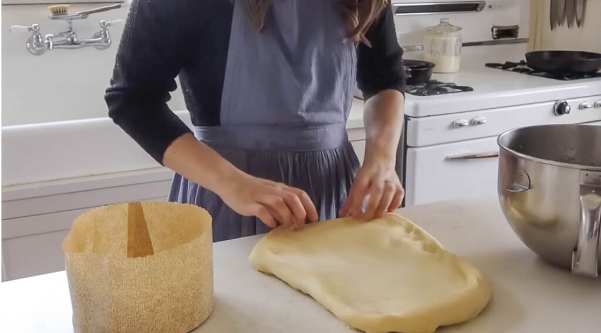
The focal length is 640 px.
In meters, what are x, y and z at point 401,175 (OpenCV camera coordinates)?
(0.29, 0.03, 1.83)

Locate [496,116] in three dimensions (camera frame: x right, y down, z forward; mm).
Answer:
(580, -147, 1878)

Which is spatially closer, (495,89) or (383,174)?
(383,174)

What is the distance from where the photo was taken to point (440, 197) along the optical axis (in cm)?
186

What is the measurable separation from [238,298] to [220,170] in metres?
0.20

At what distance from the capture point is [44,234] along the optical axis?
141 centimetres

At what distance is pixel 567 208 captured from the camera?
0.65 metres

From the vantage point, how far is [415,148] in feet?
5.83

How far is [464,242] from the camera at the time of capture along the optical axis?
2.62 feet

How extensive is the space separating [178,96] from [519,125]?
3.42 ft

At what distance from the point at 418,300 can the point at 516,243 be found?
24cm

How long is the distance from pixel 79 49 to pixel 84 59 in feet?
0.10

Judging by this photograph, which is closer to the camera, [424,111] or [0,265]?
[0,265]

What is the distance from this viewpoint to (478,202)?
3.06ft

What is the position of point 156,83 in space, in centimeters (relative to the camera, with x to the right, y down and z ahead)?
(-20, -11, 87)

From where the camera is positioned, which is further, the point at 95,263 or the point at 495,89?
the point at 495,89

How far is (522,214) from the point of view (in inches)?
27.6

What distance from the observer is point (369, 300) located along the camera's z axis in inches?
24.5

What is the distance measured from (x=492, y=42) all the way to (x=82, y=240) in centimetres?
214

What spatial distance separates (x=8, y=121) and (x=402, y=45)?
1.32 m

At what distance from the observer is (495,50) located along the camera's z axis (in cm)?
249

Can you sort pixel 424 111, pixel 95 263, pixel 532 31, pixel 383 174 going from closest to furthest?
pixel 95 263 → pixel 383 174 → pixel 424 111 → pixel 532 31

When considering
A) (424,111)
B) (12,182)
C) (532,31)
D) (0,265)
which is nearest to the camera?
(0,265)
